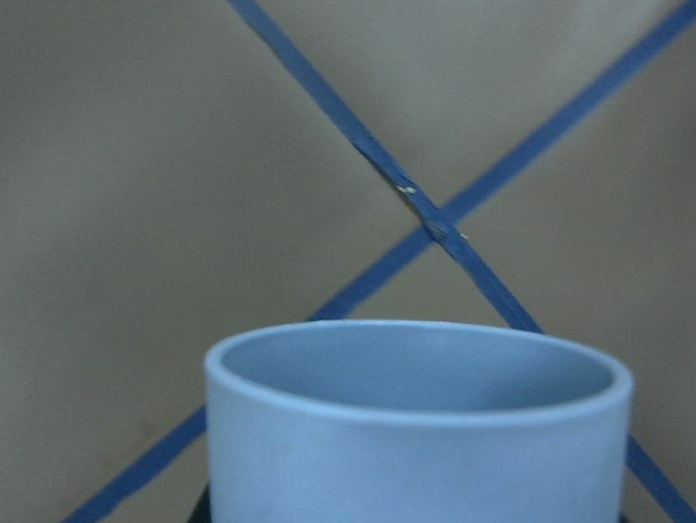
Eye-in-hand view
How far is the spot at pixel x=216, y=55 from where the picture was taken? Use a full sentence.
Judging by eye, the spot at pixel x=216, y=55 is 9.7in from the camera.
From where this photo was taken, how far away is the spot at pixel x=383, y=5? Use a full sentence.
From where the picture was taken, the spot at pixel x=383, y=5 is about 10.1in away.
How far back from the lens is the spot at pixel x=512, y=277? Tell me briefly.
The depth of the spot at pixel x=512, y=277 is 9.8in.
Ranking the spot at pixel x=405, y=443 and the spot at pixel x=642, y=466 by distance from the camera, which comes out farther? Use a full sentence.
Seen from the camera, of the spot at pixel x=405, y=443 and the spot at pixel x=642, y=466 the further one is the spot at pixel x=642, y=466.
